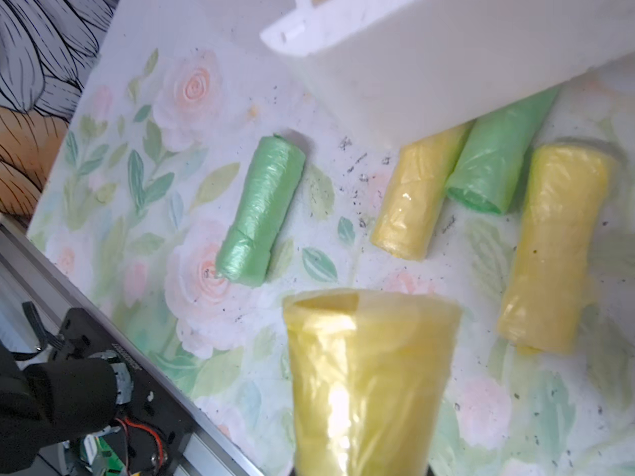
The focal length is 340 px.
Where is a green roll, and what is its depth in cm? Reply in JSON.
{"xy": [275, 171], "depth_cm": 25.1}
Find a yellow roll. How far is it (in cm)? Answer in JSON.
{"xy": [571, 173], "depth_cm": 17.6}
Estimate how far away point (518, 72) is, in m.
0.134
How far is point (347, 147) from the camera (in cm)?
26.1
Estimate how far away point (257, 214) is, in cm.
25.1
